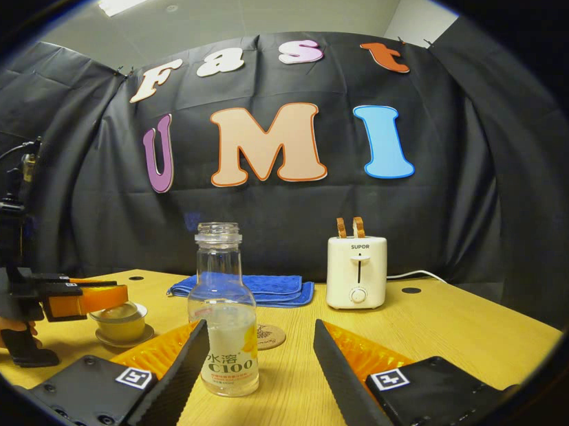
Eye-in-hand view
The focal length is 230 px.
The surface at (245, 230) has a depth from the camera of 27.2 inches.
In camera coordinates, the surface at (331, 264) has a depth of 16.5 inches.
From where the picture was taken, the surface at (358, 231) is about 19.0 inches away.
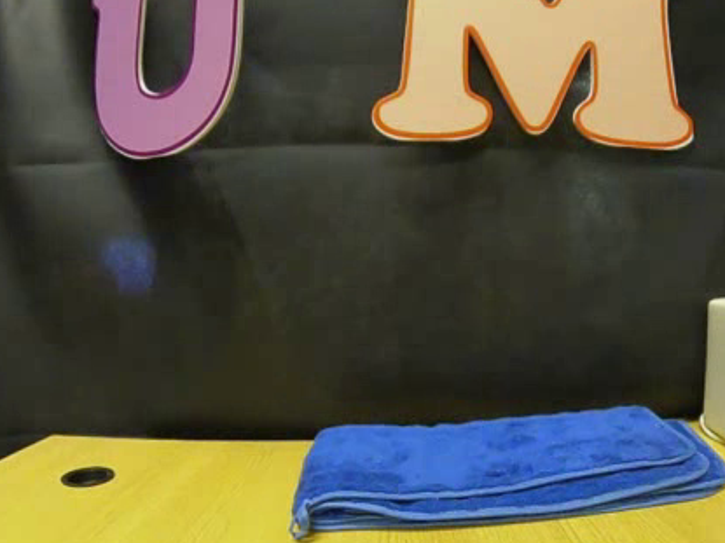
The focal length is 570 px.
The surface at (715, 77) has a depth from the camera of 20.0 inches.
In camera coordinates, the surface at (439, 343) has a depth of 21.6 inches.
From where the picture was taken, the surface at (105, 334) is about 22.7 inches away.
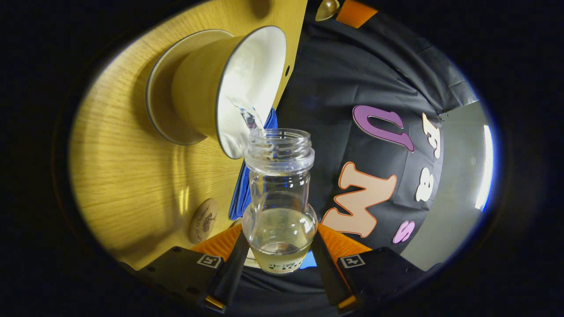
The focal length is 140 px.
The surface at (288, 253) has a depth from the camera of 3.6 inches.
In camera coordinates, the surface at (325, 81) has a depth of 24.5 inches.
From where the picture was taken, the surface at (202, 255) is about 2.5 inches away.
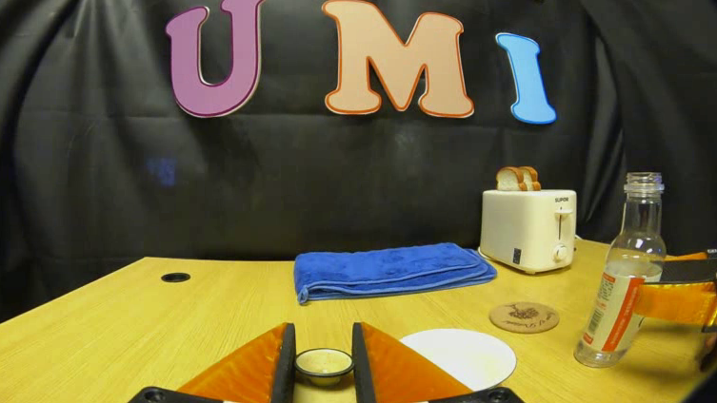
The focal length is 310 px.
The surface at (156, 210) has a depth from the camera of 21.3 inches.
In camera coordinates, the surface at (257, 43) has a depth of 17.8 inches.
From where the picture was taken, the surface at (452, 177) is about 25.3 inches away.
